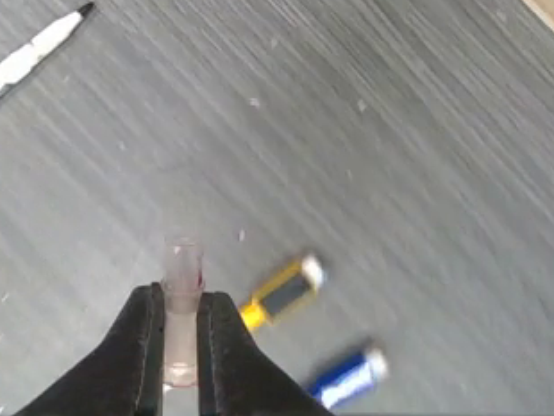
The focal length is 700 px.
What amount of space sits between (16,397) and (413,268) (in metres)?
0.18

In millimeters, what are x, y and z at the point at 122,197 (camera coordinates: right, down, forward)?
(-64, -4, 286)

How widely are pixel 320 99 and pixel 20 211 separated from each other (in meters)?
0.13

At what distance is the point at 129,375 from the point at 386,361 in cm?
21.7

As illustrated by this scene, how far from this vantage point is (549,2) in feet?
0.89

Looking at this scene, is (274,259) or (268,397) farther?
(274,259)

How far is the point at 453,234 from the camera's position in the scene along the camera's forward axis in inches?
11.48

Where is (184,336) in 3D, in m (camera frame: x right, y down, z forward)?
(-0.019, 0.026, 0.143)

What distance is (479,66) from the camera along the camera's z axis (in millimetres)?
286

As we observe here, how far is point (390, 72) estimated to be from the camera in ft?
0.94

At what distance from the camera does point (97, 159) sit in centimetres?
28.4

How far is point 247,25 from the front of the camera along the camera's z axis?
281 mm

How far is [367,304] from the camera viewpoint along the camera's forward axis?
293 mm

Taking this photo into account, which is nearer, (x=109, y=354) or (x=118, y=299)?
(x=109, y=354)

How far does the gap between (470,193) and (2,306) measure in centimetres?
19.9

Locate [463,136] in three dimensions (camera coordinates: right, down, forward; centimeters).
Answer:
(7.3, -2.8, 28.8)

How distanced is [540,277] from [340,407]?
9.6 centimetres

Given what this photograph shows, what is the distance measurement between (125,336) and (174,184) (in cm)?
18.1

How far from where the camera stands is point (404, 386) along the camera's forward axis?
29.7cm

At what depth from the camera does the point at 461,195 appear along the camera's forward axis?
29.0cm

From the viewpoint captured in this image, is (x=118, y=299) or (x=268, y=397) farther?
(x=118, y=299)
